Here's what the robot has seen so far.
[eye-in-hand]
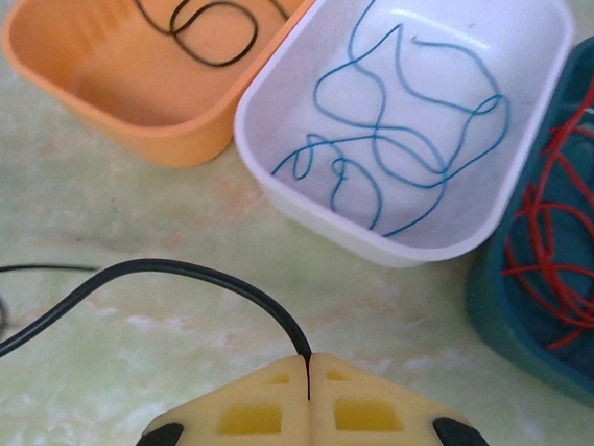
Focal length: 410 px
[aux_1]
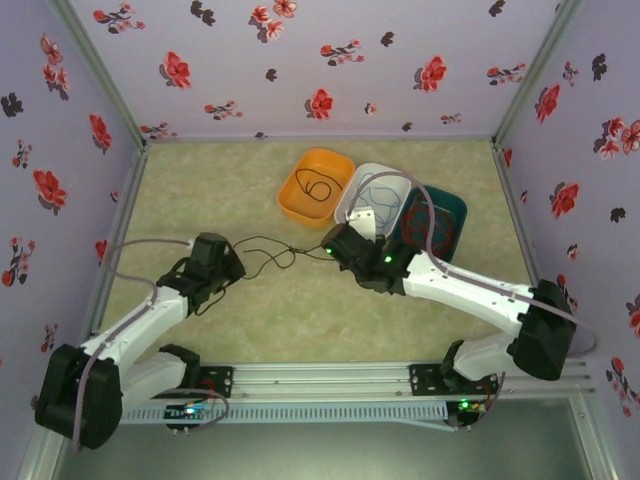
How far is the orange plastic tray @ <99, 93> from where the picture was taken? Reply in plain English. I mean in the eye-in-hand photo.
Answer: Along the camera's viewing axis, the orange plastic tray @ <99, 93> is 31.2 centimeters out.
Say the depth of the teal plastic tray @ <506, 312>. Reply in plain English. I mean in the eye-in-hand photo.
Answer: The image puts the teal plastic tray @ <506, 312> at a depth of 20.1 centimeters.
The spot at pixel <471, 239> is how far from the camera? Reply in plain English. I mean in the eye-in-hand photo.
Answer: The camera is separated from the spot at pixel <471, 239> by 21.4 centimeters.
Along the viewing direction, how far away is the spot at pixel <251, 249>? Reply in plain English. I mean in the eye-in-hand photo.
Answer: The spot at pixel <251, 249> is at a depth of 27.7 centimeters.
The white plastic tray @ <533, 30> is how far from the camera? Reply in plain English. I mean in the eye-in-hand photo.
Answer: The image puts the white plastic tray @ <533, 30> at a depth of 29.9 centimeters.
